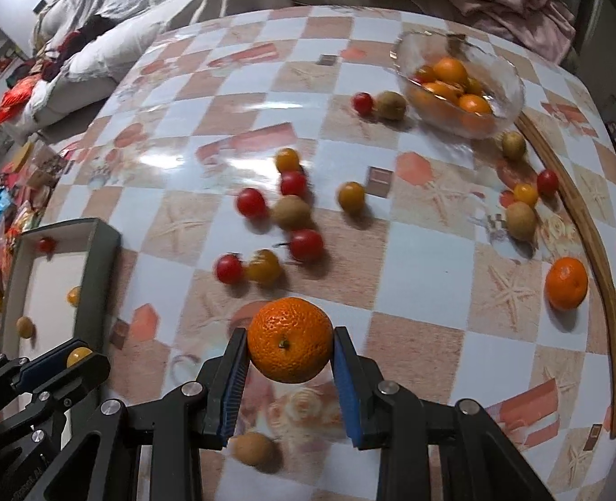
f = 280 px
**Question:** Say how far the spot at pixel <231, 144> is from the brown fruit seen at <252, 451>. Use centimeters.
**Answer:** 24.2 centimeters

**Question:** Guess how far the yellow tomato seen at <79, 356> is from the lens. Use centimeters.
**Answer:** 11.2 centimeters

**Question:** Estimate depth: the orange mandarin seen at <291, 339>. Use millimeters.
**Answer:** 100 millimeters

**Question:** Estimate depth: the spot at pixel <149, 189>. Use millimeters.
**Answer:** 234 millimeters

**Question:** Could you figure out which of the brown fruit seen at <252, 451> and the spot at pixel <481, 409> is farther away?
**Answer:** the brown fruit seen at <252, 451>

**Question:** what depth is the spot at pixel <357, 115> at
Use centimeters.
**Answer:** 22.3 centimeters

